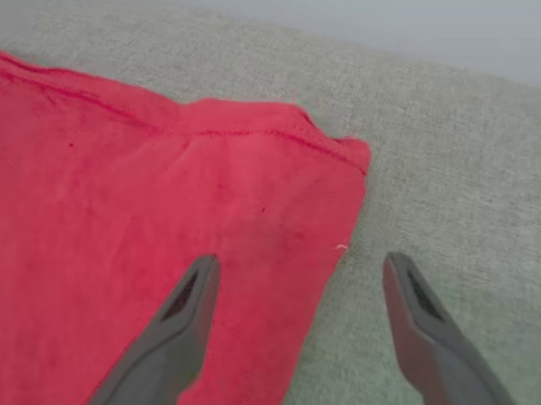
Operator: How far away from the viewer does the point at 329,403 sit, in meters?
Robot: ~0.14 m
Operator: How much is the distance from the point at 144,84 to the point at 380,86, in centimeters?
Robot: ~12 cm
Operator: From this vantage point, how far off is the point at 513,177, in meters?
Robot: ~0.18 m
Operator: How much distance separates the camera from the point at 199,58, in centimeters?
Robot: ~22 cm
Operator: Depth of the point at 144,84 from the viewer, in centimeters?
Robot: ~21 cm
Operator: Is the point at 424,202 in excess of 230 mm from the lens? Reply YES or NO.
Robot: NO
